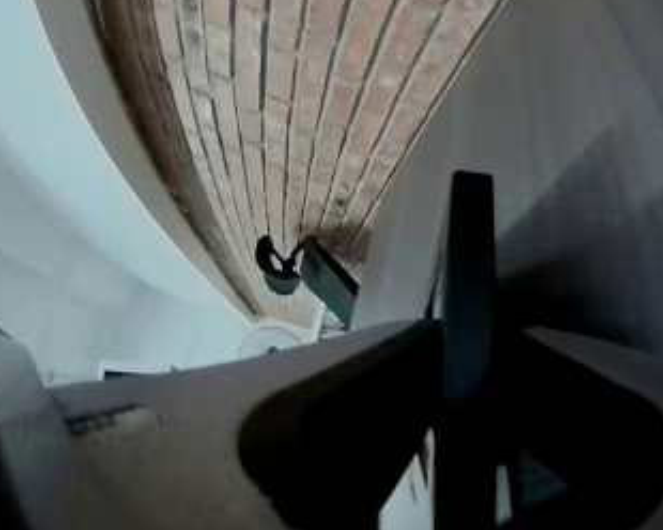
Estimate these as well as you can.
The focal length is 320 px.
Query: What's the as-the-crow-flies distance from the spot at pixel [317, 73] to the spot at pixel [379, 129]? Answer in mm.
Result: 152 mm
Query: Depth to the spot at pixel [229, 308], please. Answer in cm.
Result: 352.9 cm
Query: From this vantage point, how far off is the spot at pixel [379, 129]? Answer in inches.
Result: 22.1 in
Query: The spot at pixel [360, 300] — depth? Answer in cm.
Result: 65.3 cm
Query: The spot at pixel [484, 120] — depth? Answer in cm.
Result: 24.2 cm
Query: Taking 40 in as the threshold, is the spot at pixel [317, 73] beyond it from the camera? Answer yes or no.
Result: no
